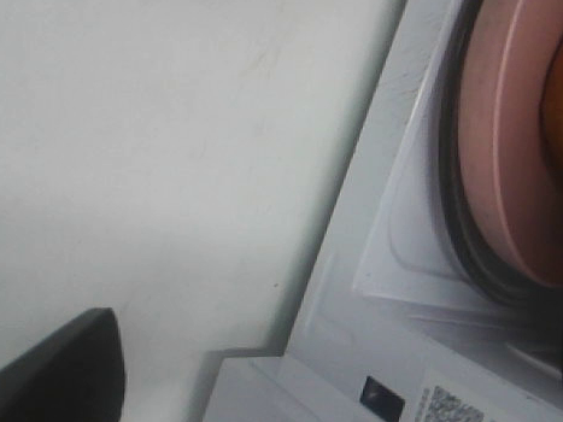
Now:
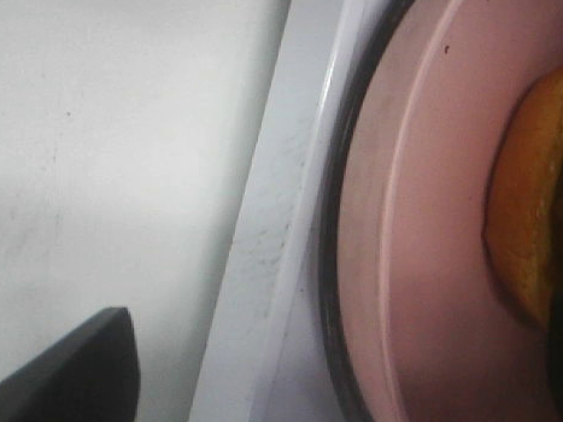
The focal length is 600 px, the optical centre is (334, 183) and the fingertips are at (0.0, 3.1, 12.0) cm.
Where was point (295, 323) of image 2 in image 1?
[421, 137]
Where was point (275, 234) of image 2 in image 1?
[414, 76]
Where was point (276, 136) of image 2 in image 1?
[418, 13]
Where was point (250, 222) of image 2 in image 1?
[394, 69]
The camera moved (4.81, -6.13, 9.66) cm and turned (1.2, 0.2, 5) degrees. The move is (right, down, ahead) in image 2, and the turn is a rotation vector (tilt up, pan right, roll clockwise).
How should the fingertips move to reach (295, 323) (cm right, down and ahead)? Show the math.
Same point in image 1: (421, 137)
Lens distortion: small
Corrected for the turn = (421, 137) rotated by (-1.2, -0.2, -5) degrees = (415, 142)
Shift in y = 142 − 323 = -181 px
Pixels from centre = 142 − 183 = -41 px
Depth = (focal length × move down − pixels from centre × move ahead) / shift = (600 × (-6.13) − (-41) × 9.66) / (-181) = (-3678 − (-396.06)) / (-181) = -3281.94 / (-181) = 18.1 cm
Right of the camera = (x − centre x) × depth / focal length = (295 − 334) × 18.1 / 600 = -1.2 cm
Down from the camera = (y − centre y) × depth / focal length = (323 − 183) × 18.1 / 600 = 4.2 cm
Offset = (right, down, depth) − fingertips = (-1.2, 4.2, 18.1) − (0.0, 3.1, 12.0) = (-1.2, 1.1, 6.1) cm
Between the fingers? no
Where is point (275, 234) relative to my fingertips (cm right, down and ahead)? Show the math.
Same point in image 1: (414, 76)
Lens distortion: small
Corrected for the turn = (414, 76) rotated by (-1.2, -0.2, -5) degrees = (403, 83)
Shift in y = 83 − 234 = -151 px
Pixels from centre = 83 − 183 = -100 px
Depth = (focal length × move down − pixels from centre × move ahead) / shift = (600 × (-6.13) − (-100) × 9.66) / (-151) = (-3678 − (-966)) / (-151) = -2712 / (-151) = 18.0 cm
Right of the camera = (x − centre x) × depth / focal length = (275 − 334) × 18.0 / 600 = -1.8 cm
Down from the camera = (y − centre y) × depth / focal length = (234 − 183) × 18.0 / 600 = 1.5 cm
Offset = (right, down, depth) − fingertips = (-1.8, 1.5, 18.0) − (0.0, 3.1, 12.0) = (-1.8, -1.6, 6.0) cm
Between the fingers? no
